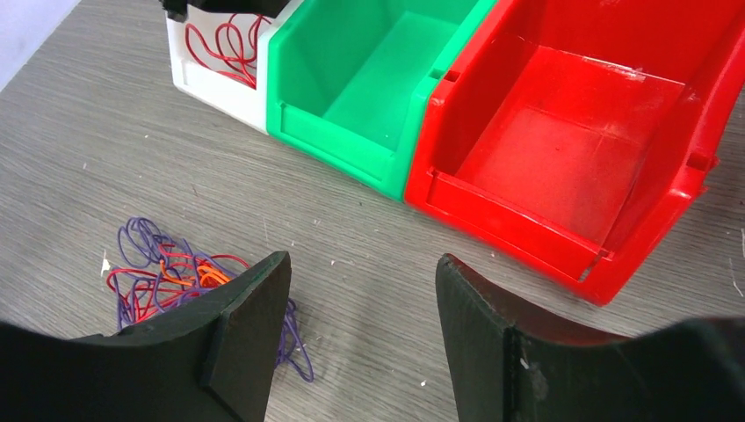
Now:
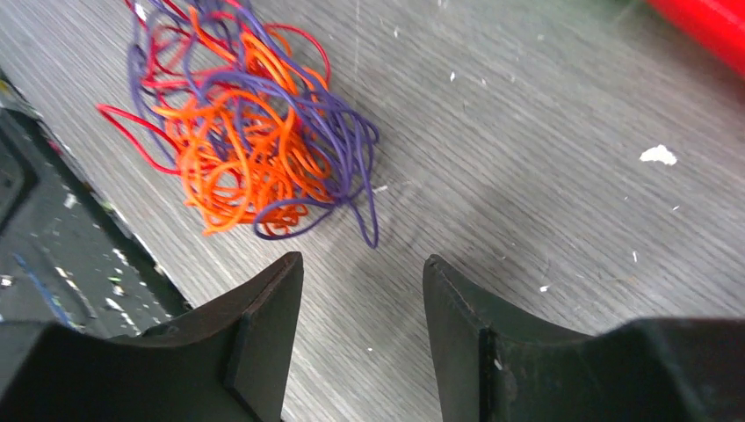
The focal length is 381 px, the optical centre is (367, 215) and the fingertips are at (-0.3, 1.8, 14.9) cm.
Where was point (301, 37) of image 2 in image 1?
[232, 259]
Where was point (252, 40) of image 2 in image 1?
[204, 268]
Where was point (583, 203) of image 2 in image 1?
[428, 319]
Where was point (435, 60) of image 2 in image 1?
[319, 255]
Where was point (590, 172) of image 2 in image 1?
[426, 299]
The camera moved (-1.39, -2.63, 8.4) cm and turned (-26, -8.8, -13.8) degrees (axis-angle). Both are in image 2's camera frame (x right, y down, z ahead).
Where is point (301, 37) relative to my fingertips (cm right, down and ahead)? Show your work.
Match in image 1: (232, 259)
Lens distortion: small, but the shift is too small to rely on once the turn is undone
Estimated depth ≈ 18.9 cm
Right of the camera = (x - centre x) · depth / focal length = (301 - 367) · 18.9 / 381 = -3.3 cm
Down from the camera = (y - centre y) · depth / focal length = (37 - 215) · 18.9 / 381 = -8.8 cm
Offset = (right, down, depth) - fingertips = (-3.3, -8.8, 18.9) - (-0.3, 1.8, 14.9) = (-3.0, -10.6, 4.0) cm
Would the fingertips close on that exact spot? no
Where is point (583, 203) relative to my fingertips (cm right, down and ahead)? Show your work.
Match in image 1: (428, 319)
Lens distortion: small
Without the rotation = (428, 319) rotated by (26, 8.8, 13.8) degrees = (482, 164)
Shift in x = 482 - 583 = -101 px
Pixels from centre = 482 - 367 = 115 px
Depth = (focal length · move right - pixels from centre · move ahead) / shift = (381 · (-1.39) - 115 · 8.4) / (-101) = (-529.59 - 966) / (-101) = -1495.59 / (-101) = 14.8 cm
Right of the camera = (x - centre x) · depth / focal length = (583 - 367) · 14.8 / 381 = 8.4 cm
Down from the camera = (y - centre y) · depth / focal length = (203 - 215) · 14.8 / 381 = -0.5 cm
Offset = (right, down, depth) - fingertips = (8.4, -0.5, 14.8) - (-0.3, 1.8, 14.9) = (8.7, -2.3, -0.1) cm
Would the fingertips close on that exact spot? no
